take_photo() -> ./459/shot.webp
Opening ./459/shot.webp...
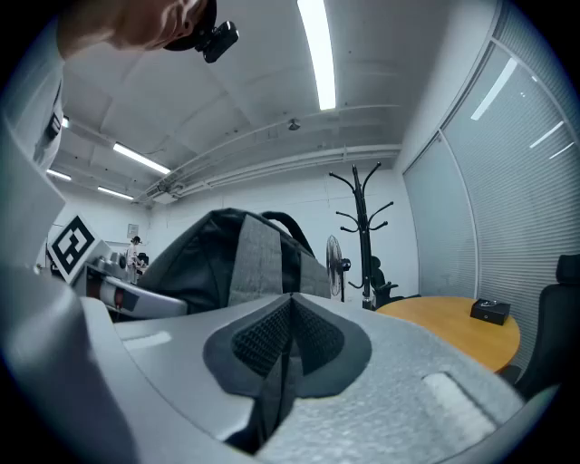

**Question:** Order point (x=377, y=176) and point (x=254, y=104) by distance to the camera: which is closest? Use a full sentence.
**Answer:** Weighing point (x=377, y=176) against point (x=254, y=104) for camera distance, the nearer is point (x=254, y=104).

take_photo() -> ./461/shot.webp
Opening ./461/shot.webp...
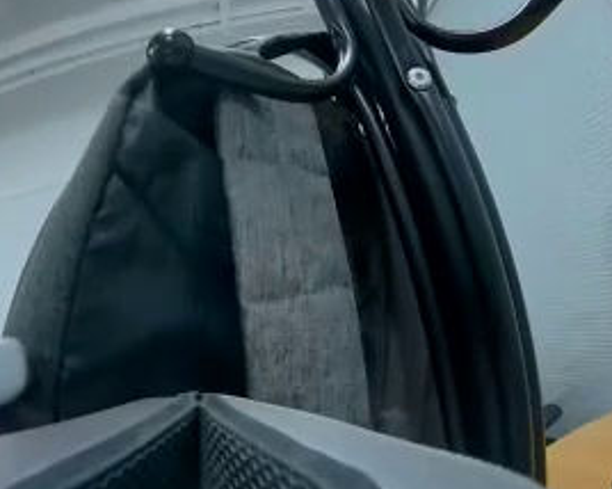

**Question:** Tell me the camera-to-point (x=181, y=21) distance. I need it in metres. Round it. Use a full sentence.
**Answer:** In camera coordinates, point (x=181, y=21) has a depth of 1.4m.

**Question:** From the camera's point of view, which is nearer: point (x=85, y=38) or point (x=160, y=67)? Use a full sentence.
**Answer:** Of point (x=85, y=38) and point (x=160, y=67), the shallower in depth is point (x=160, y=67).

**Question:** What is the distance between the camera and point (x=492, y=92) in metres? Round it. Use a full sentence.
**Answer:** Point (x=492, y=92) is at a depth of 1.4m.

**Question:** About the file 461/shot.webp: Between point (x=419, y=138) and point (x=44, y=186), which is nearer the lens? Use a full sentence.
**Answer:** Between point (x=419, y=138) and point (x=44, y=186), the nearer to the camera turns out to be point (x=419, y=138).

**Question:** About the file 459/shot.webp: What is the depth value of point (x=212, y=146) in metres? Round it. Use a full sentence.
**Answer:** The camera sees point (x=212, y=146) at a depth of 2.3m.

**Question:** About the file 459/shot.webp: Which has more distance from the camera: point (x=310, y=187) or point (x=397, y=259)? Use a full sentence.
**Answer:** Checking point (x=397, y=259) against point (x=310, y=187), the farther from the camera turns out to be point (x=310, y=187).

